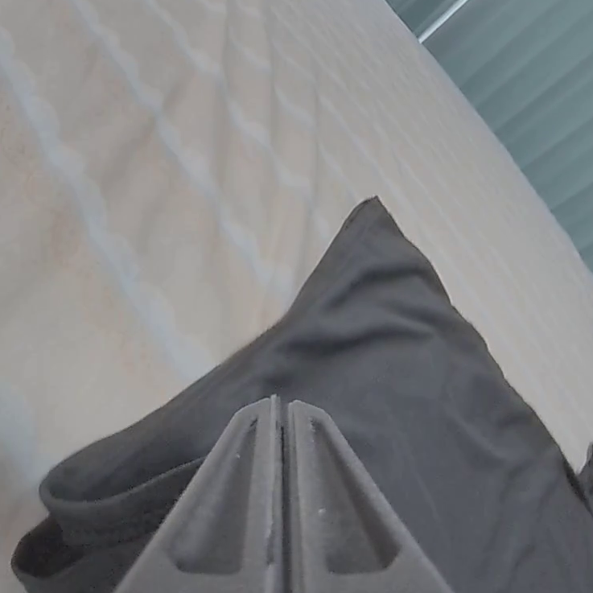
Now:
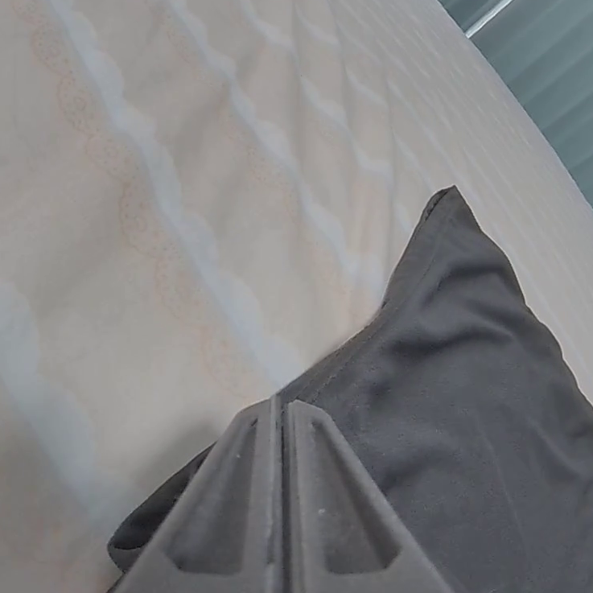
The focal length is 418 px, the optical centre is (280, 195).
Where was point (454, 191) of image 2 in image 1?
[375, 201]
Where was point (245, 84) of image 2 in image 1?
[172, 115]
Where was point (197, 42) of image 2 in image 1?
[128, 78]
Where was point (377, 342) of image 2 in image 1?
[277, 339]
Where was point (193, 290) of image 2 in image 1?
[116, 301]
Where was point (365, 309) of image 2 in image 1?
[275, 311]
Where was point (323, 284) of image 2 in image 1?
[236, 292]
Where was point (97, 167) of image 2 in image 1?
[35, 202]
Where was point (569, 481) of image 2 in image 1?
[494, 465]
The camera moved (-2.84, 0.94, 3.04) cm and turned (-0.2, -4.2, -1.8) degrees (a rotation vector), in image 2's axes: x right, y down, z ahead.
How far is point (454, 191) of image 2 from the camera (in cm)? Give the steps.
Same point in image 1: (375, 201)
Lens distortion: too large to triangulate
Estimated depth ≈ 31.0 cm
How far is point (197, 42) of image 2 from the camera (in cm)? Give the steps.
Same point in image 1: (128, 78)
Lens distortion: too large to triangulate
Estimated depth ≈ 22.9 cm
